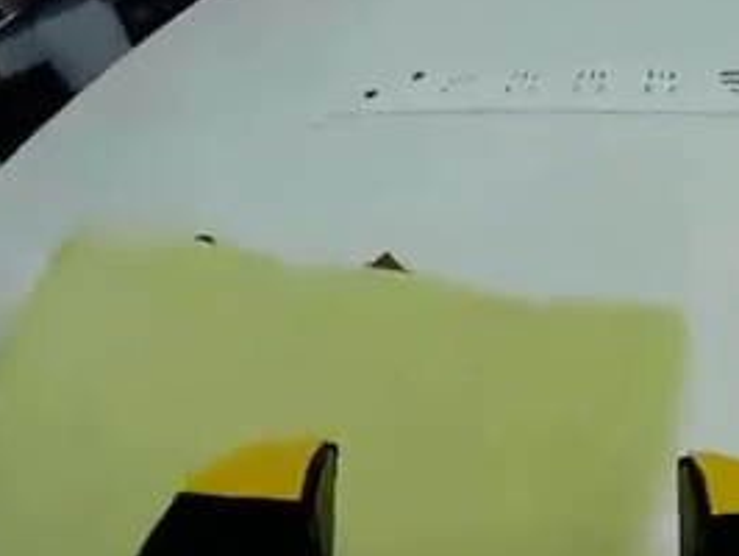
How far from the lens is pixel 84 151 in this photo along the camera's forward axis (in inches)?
19.51

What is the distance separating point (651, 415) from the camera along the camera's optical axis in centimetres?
16.3

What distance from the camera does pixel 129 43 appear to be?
188.2 cm

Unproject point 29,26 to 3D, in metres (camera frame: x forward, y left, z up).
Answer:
(1.984, 1.478, 0.941)

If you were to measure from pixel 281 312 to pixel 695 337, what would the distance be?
0.17 m

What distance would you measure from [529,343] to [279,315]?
10.9cm

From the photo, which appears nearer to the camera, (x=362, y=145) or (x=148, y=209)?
(x=362, y=145)

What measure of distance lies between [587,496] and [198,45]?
0.61m

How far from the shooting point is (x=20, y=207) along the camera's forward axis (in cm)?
46.4

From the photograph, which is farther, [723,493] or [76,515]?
[76,515]

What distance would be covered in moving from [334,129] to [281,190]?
61 millimetres

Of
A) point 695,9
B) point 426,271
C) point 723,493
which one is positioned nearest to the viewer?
point 723,493

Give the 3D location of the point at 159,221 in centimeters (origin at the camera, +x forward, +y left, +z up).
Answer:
(35.2, 13.3, 3.1)

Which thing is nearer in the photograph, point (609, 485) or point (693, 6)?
point (609, 485)

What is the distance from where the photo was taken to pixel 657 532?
141mm

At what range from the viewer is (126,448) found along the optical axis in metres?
0.23

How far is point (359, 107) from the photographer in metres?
0.37

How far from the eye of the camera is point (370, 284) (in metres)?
0.25

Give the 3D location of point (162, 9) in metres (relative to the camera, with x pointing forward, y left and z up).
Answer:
(1.970, 0.833, 0.966)

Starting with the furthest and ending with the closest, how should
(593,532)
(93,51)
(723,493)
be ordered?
1. (93,51)
2. (593,532)
3. (723,493)

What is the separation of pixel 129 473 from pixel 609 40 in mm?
366

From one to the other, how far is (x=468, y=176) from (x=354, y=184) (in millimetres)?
63

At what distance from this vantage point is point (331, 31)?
0.49 m
